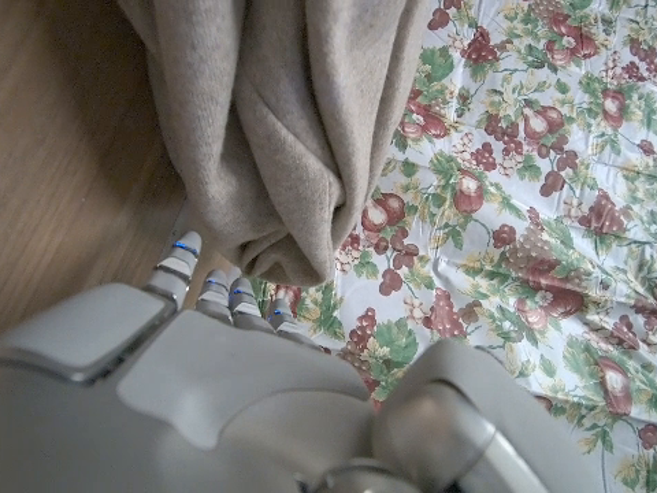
Guess how far the spot at (312, 251) is from the lens.
1) 432 millimeters
2) 217 millimeters
3) 608 millimeters
4) 306 millimeters
2)
The spot at (360, 96) — depth?
1) 38 millimeters
2) 114 millimeters
3) 199 millimeters
4) 65 millimeters
3)
Looking at this photo, what's the depth of the spot at (385, 121)?
1) 251 millimeters
2) 93 millimeters
3) 153 millimeters
4) 56 millimeters
1)
Give the depth of the spot at (549, 244) relative to the camera.
1) 323 millimeters
2) 605 millimeters
3) 2116 millimeters
4) 1131 millimeters
2)
Kindly provide the distance between the spot at (137, 173) and the spot at (549, 244).
1) 685 millimeters
2) 343 millimeters
1)
Please determine whether the spot at (293, 95) is closer to the camera than the spot at (137, 173).
1) No
2) Yes
2)
Roughly how far is the spot at (226, 100) from the spot at (360, 96) in the actual scene?
1) 163 millimeters
2) 94 millimeters
3) 282 millimeters
2)
How far is the spot at (226, 100) from me, looking through this camera?
1) 76 millimeters
2) 252 millimeters
3) 138 millimeters
3)
